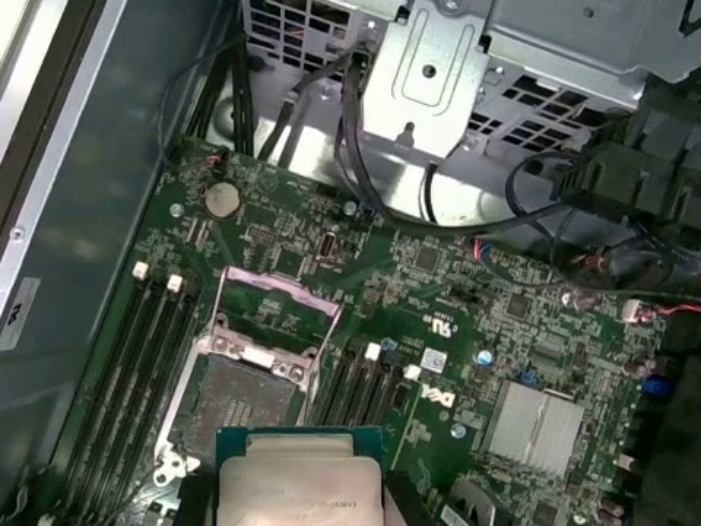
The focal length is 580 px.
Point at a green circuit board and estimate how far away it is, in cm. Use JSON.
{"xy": [478, 335], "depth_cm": 33.1}
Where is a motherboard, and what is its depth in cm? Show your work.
Position in the image: (273, 306)
Edges: (104, 324), (622, 511)
Span in pixels = sqrt((622 - 104)^2 + (511 - 324)^2) = 551 px
True span ≈ 30.6 cm
Distance = focal length * true span / span in pixels = 580 * 30.6 / 551 = 32.2 cm
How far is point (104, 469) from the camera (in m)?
0.323
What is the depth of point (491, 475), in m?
0.324
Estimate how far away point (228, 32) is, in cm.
34.8
